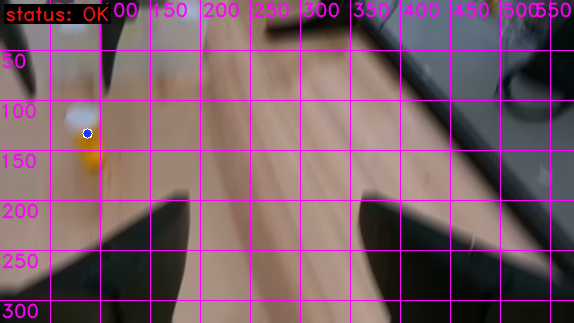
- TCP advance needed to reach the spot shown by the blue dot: 21 cm.
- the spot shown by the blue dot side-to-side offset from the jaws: Left: 14 cm.
